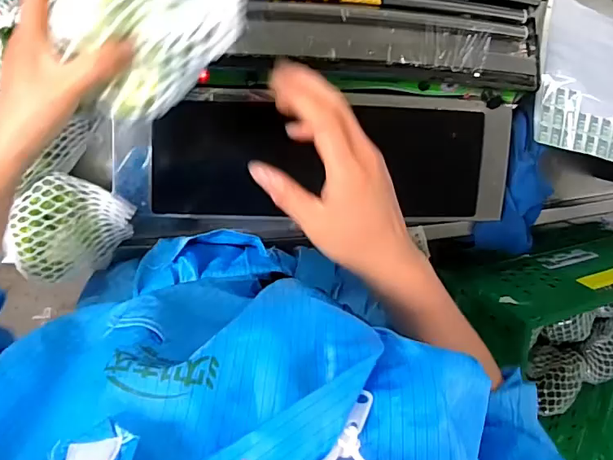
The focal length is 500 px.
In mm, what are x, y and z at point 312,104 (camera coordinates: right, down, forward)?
(5, -82, 324)

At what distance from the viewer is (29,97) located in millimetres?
284

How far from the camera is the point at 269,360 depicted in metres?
0.226

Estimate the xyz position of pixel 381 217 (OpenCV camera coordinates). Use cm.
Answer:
(5.3, -0.8, 35.1)

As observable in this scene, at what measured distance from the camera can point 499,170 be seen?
60.2 cm

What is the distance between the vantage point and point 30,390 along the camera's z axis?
211 millimetres

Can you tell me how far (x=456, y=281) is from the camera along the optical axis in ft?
2.421

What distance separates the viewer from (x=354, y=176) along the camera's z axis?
13.20 inches

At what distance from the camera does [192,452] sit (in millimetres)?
188

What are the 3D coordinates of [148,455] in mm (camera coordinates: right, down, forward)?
(-57, 94, 182)

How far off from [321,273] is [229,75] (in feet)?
0.744

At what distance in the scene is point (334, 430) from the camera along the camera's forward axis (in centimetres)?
19.4

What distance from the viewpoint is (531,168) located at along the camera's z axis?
68.0 cm
